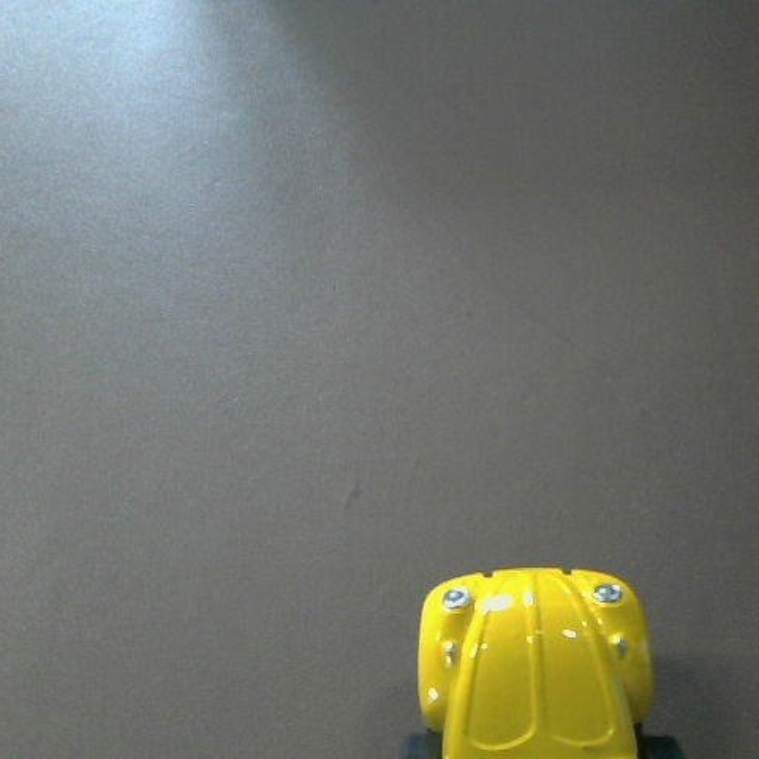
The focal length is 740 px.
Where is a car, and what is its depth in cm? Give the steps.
Position in the image: (532, 652)
Edge pixels: (418, 663), (650, 663)
Span in pixels = 650 - 418 = 232 px
Actual span ≈ 4.7 cm
Distance from the camera = focal length × actual span / span in pixels = 740 × 4.7 / 232 = 15.0 cm
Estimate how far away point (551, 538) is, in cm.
21.1
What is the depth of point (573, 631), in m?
0.143
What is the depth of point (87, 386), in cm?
23.0
